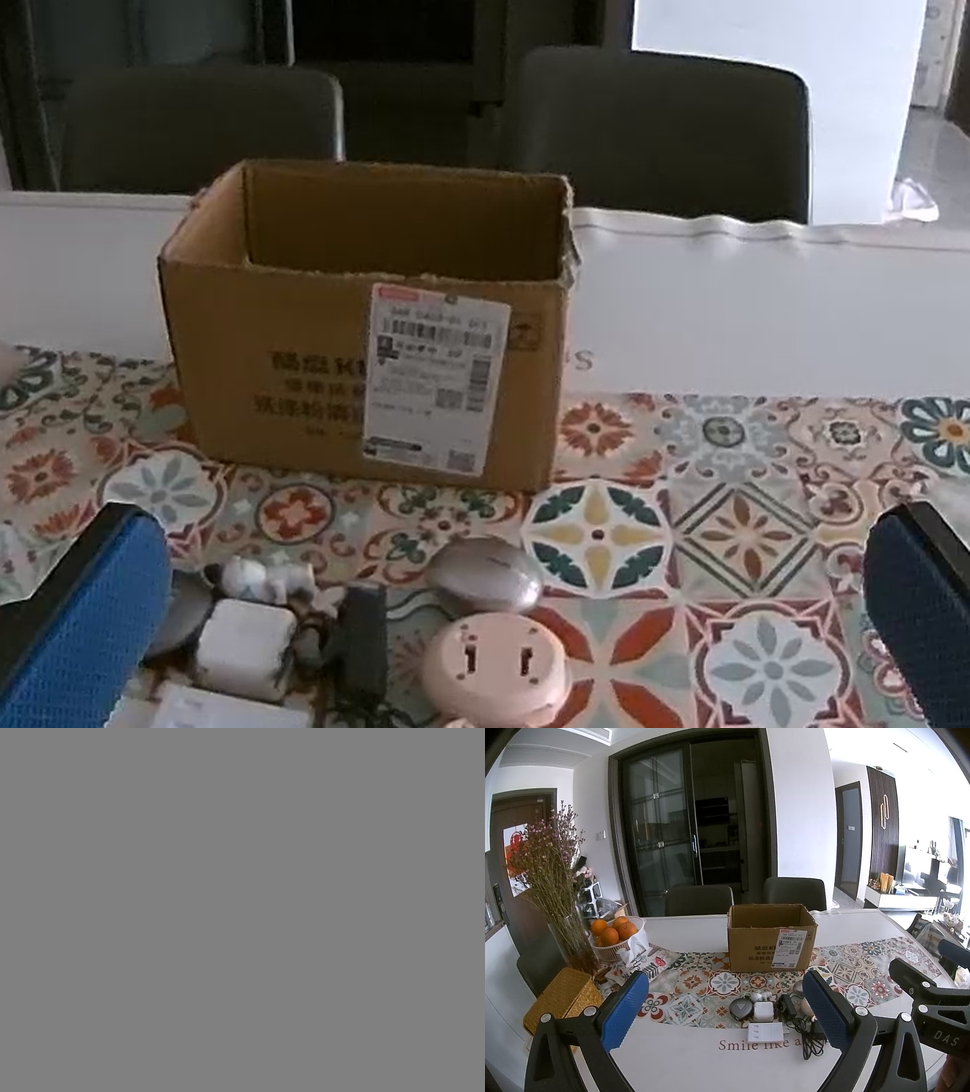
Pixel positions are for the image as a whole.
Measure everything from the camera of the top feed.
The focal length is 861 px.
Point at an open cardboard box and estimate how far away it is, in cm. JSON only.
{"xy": [370, 331], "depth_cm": 46.7}
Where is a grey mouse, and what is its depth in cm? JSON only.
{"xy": [483, 572], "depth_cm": 43.0}
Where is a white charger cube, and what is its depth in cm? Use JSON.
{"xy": [242, 636], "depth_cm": 38.2}
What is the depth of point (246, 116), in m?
0.915
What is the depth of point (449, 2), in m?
2.757
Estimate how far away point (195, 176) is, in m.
0.923
